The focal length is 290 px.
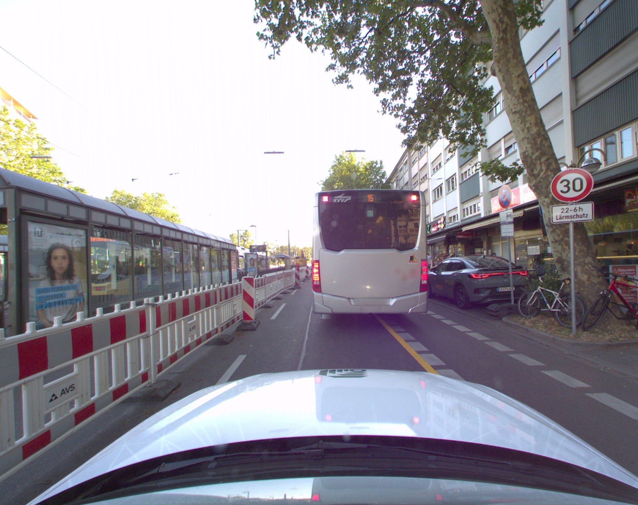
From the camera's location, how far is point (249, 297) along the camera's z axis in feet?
23.1

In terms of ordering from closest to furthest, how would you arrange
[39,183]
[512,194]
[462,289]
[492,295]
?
[39,183]
[512,194]
[492,295]
[462,289]

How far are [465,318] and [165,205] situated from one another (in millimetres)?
70758

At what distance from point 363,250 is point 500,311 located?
3.94 m

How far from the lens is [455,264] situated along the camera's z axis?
31.0 feet

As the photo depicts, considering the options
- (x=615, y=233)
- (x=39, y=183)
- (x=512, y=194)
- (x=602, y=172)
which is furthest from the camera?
(x=615, y=233)

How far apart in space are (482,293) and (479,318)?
94 centimetres

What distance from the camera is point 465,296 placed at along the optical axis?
8.18m

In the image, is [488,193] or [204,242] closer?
[204,242]

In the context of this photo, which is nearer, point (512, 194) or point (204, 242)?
point (512, 194)

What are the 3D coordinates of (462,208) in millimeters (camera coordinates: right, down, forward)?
(11272, -3372, 21841)

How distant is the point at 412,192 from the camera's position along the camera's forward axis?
6.14 meters

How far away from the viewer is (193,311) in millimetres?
4715

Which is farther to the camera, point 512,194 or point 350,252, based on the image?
point 512,194

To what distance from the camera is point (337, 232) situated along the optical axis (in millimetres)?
6237

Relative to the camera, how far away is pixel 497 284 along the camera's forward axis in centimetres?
766

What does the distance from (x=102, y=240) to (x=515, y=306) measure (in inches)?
320

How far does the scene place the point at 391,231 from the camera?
6080 millimetres

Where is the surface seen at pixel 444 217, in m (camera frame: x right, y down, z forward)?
(11.64, -3.19, 25.87)

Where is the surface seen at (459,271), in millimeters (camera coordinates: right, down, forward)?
(4382, 583, 8657)

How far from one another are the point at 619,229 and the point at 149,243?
2343cm

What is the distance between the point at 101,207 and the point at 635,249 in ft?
72.5

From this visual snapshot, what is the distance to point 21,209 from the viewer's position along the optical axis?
4817 millimetres
